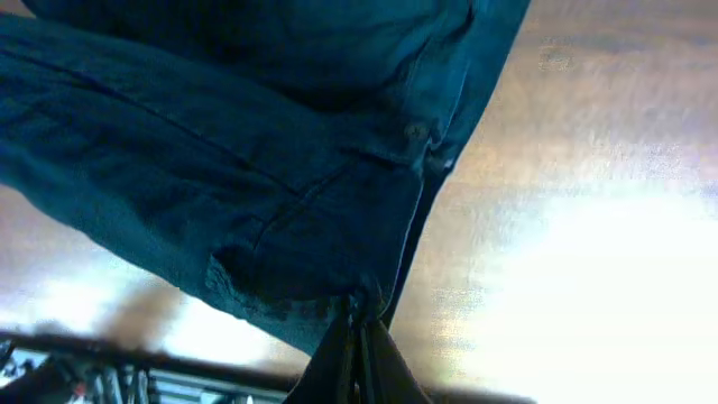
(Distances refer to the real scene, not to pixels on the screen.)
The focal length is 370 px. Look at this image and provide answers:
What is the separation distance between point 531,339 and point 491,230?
0.351 feet

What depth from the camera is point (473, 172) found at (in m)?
0.309

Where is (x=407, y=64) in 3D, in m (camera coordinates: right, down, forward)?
(0.044, -0.116, 0.310)

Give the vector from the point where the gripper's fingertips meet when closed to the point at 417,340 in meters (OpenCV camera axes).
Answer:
(0.061, 0.103, 0.263)

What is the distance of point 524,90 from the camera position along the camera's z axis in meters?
0.285

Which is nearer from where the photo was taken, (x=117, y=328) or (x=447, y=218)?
(x=447, y=218)

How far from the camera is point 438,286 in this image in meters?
0.339

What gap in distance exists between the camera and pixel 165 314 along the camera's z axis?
0.451 m

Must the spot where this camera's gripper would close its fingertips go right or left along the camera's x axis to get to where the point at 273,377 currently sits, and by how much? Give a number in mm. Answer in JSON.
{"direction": "left", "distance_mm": 96}

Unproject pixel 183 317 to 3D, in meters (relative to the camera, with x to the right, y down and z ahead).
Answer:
(-0.210, 0.142, 0.442)

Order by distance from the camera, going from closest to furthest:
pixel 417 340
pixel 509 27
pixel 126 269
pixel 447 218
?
pixel 509 27
pixel 447 218
pixel 417 340
pixel 126 269

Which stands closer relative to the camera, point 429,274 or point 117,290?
point 429,274

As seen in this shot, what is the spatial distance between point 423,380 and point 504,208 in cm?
19.4

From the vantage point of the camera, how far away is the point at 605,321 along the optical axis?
30.4cm

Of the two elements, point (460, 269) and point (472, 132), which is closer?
point (472, 132)

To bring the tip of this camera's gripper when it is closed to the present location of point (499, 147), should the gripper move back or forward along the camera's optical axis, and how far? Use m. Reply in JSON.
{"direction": "forward", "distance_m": 0.205}

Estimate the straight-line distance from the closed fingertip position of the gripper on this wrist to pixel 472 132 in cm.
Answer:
24.7

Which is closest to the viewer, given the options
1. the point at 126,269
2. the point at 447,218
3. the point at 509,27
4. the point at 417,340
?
the point at 509,27

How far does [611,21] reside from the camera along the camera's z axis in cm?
26.0

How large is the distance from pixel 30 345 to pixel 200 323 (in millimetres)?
305

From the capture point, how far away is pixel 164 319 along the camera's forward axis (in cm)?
45.2

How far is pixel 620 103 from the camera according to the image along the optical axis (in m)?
0.269

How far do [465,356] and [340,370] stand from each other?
0.325 m

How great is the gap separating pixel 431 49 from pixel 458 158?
93 mm

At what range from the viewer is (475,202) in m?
0.314

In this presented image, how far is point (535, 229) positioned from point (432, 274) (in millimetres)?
97

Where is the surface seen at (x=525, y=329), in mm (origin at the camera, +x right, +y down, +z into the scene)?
(152, 115, 325)
